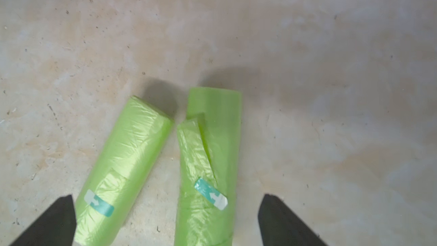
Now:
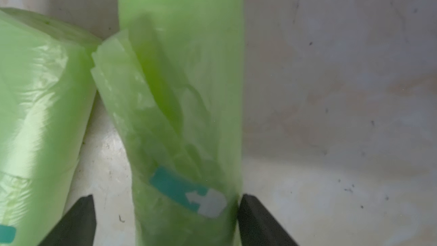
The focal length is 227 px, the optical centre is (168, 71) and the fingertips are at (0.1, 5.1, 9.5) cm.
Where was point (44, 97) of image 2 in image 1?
[148, 139]
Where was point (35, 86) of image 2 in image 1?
[146, 133]
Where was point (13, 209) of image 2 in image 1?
[118, 195]
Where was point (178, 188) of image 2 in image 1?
[206, 190]
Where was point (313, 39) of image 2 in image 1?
[275, 135]
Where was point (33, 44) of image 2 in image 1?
[149, 115]
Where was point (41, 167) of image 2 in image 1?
[137, 174]
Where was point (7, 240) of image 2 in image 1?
[108, 214]
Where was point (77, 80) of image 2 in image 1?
[164, 134]
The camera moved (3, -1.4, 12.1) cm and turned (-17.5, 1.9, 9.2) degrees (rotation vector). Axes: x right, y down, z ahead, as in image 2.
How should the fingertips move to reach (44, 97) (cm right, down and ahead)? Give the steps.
In image 1: (148, 139)
Lens distortion: small
With the camera's turn undone = (148, 139) rotated by (17.5, -1.9, -9.2) degrees = (147, 71)
Disparity in x = 147 - 44 = 103 px
Pixels from centre = 147 - 168 = -21 px
Depth = (focal length * move right - pixels from centre * move ahead) / disparity = (227 * 3 - (-21) * 12.1) / 103 = (681 - (-254.1)) / 103 = 935.1 / 103 = 9.1 cm
Right of the camera = (x - centre x) * depth / focal length = (44 - 168) * 9.1 / 227 = -5.0 cm
Down from the camera = (y - centre y) * depth / focal length = (97 - 71) * 9.1 / 227 = 1.0 cm
Offset = (right, down, depth) - fingertips = (-5.0, 1.0, 9.1) - (0.1, 5.1, 9.5) = (-5.1, -4.1, -0.4) cm
Between the fingers? no
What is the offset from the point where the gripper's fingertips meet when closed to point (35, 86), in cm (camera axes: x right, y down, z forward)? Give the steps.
In image 1: (146, 133)
Lens distortion: small
With the camera's turn undone = (146, 133) rotated by (17.5, -1.9, -9.2) degrees = (144, 66)
Disparity in x = 144 - 35 = 109 px
Pixels from centre = 144 - 168 = -24 px
Depth = (focal length * move right - pixels from centre * move ahead) / disparity = (227 * 3 - (-24) * 12.1) / 109 = (681 - (-290.4)) / 109 = 971.4 / 109 = 8.9 cm
Right of the camera = (x - centre x) * depth / focal length = (35 - 168) * 8.9 / 227 = -5.2 cm
Down from the camera = (y - centre y) * depth / focal length = (86 - 71) * 8.9 / 227 = 0.6 cm
Offset = (right, down, depth) - fingertips = (-5.2, 0.6, 8.9) - (0.1, 5.1, 9.5) = (-5.3, -4.5, -0.6) cm
Between the fingers? no
